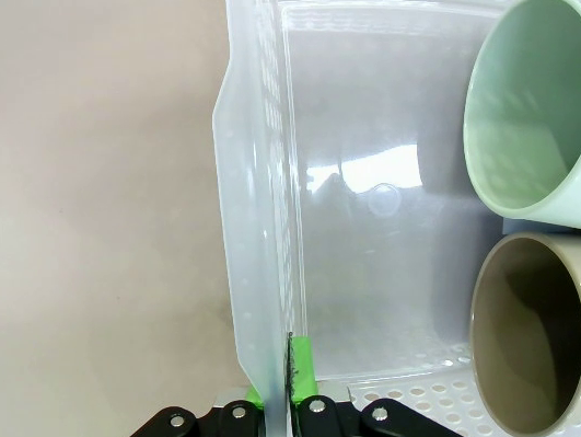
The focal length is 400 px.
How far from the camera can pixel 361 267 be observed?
0.180 metres

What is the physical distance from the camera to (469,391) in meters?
0.180

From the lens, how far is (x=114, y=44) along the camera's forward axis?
0.160m

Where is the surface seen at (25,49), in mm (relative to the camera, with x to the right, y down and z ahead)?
(-134, -90, 159)

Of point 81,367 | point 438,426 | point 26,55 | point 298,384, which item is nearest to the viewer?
point 438,426

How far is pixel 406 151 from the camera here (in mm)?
170

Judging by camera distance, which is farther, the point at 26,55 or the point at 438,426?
the point at 26,55

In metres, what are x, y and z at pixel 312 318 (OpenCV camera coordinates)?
(0.011, 0.047, 0.183)

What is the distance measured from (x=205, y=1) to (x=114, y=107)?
0.064m

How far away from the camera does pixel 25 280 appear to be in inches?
7.17

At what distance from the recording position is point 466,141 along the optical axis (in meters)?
0.158

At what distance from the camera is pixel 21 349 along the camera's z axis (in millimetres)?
191

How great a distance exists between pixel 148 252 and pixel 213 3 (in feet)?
0.391

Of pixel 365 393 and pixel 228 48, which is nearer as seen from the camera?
pixel 228 48

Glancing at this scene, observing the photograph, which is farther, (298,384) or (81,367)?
(81,367)

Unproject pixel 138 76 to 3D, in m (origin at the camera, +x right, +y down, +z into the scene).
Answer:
(-0.068, -0.066, 0.164)

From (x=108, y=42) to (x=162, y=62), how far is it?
3.1cm

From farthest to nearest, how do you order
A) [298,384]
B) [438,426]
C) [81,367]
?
[81,367] > [298,384] > [438,426]

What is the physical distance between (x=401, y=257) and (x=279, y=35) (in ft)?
0.372

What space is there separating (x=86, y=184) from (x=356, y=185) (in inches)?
4.97

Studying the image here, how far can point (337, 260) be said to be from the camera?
0.179 meters

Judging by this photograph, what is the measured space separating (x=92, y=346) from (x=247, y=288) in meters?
0.140

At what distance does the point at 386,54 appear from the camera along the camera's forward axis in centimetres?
16.2
